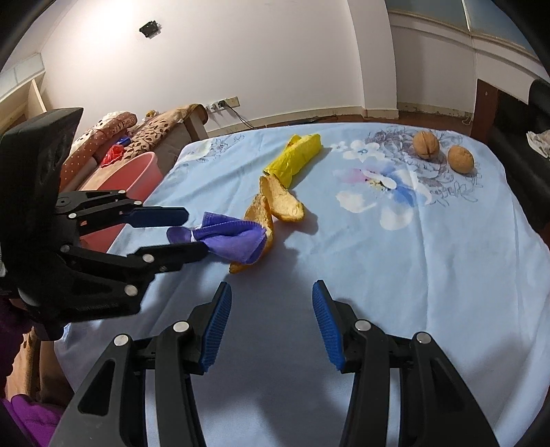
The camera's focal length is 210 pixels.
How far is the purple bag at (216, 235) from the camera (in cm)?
16.4
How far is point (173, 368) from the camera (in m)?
0.05
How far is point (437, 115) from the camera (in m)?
1.28
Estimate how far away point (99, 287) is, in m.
0.08
